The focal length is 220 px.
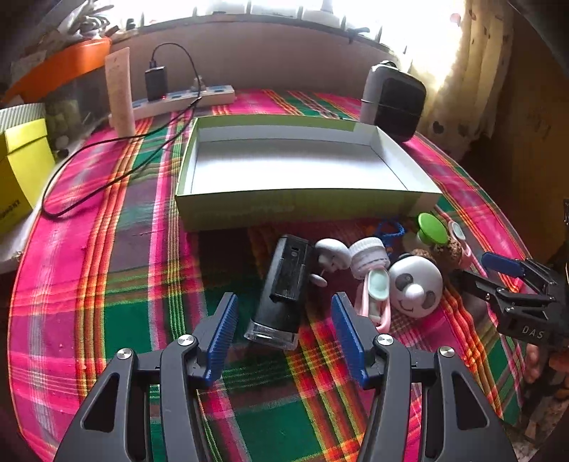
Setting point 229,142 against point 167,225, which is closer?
point 167,225

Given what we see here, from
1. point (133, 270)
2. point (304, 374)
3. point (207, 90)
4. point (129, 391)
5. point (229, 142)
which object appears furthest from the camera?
point (207, 90)

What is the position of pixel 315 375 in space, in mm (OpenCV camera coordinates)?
(17, 74, 104)

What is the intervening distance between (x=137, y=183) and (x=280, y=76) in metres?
0.509

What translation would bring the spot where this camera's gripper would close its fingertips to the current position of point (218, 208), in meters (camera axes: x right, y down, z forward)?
(-0.043, -0.057, 0.009)

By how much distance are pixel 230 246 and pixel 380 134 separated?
0.245 m

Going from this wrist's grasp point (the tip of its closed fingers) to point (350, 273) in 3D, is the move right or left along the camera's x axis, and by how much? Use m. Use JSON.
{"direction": "right", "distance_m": 0.047}

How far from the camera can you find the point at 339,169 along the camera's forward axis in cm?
23.0

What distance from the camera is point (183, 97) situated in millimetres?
305

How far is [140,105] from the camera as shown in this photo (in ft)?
0.940

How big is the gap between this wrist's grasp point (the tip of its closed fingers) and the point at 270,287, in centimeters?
2.1

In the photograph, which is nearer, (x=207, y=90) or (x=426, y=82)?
(x=207, y=90)

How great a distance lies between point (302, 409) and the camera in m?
0.091

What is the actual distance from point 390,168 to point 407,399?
0.890 ft

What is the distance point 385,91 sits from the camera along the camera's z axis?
0.834 ft

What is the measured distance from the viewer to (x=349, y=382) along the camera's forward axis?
10.2 cm

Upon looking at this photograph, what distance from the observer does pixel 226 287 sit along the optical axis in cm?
13.1

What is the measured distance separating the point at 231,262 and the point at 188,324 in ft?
0.163

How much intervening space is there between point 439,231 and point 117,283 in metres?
0.248

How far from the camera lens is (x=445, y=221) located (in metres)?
0.207

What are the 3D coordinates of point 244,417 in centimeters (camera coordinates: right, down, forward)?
(-2.0, 9.1, 8.5)

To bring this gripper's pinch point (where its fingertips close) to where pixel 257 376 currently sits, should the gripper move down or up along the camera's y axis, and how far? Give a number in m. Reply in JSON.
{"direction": "down", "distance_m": 0.037}

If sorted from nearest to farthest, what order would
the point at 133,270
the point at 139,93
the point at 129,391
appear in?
the point at 129,391 < the point at 133,270 < the point at 139,93

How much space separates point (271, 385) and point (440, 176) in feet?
1.222

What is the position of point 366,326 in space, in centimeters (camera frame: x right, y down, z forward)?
(3.6, 3.7, 8.5)

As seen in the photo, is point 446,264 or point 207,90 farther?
point 207,90

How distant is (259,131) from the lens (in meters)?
0.239
